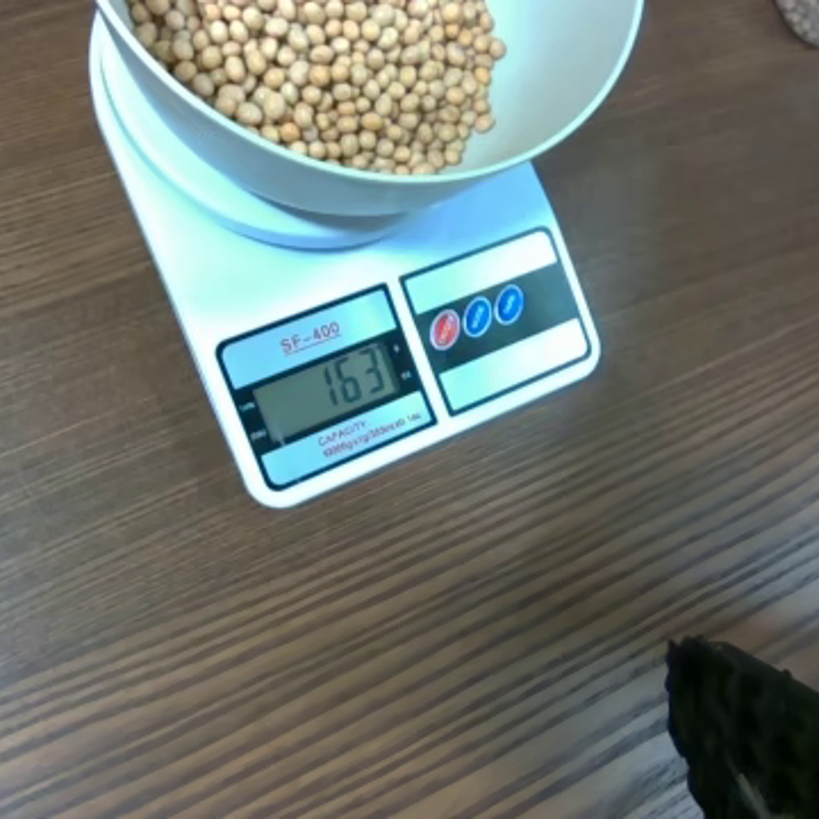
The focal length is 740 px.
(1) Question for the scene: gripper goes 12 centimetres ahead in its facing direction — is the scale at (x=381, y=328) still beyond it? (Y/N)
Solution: Y
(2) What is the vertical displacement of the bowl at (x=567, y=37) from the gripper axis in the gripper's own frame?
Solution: I'd say 7.6 centimetres up.
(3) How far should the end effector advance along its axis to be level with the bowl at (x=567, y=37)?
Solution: 19.9 centimetres along the approach axis.
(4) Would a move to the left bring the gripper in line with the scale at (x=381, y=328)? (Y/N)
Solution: N
